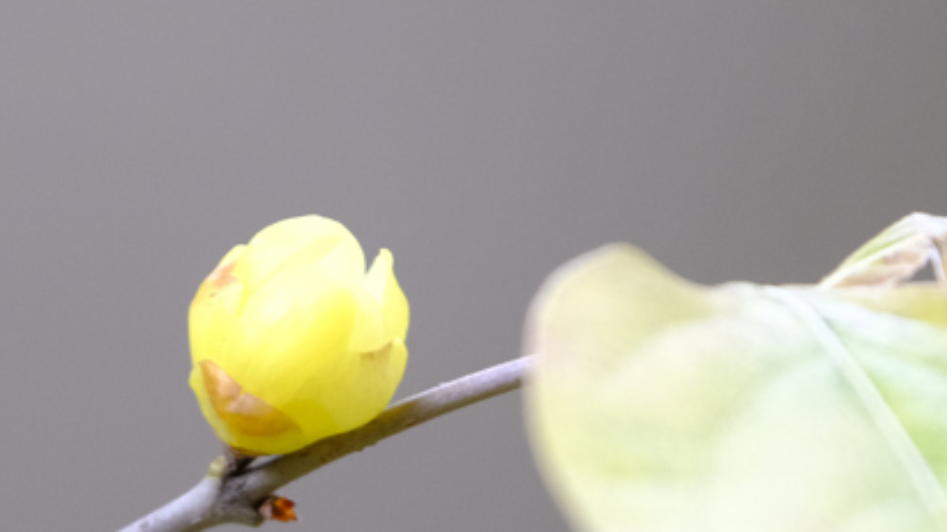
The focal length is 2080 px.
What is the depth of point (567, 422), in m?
0.074
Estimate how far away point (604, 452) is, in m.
0.073
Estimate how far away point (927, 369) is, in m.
0.086
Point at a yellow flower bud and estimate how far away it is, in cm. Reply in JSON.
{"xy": [296, 337], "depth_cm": 9.3}
